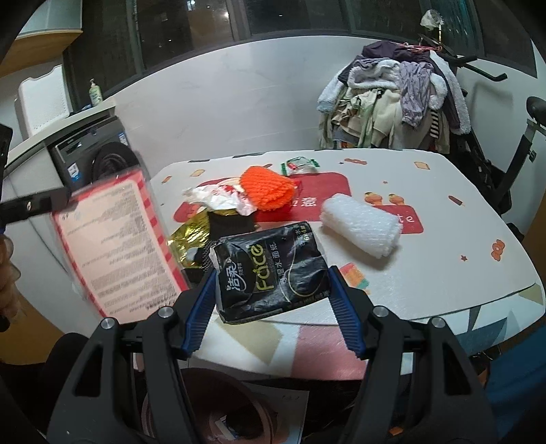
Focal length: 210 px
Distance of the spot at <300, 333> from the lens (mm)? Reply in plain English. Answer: The camera depth at the spot at <300, 333> is 205 millimetres.
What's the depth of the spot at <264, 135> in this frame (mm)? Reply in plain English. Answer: The camera sees the spot at <264, 135> at a depth of 1218 millimetres.
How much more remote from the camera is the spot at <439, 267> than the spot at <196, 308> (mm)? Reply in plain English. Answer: The front-to-back separation from the spot at <196, 308> back to the spot at <439, 267> is 140 millimetres.
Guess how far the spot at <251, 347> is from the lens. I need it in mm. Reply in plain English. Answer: The spot at <251, 347> lies at roughly 203 millimetres from the camera.
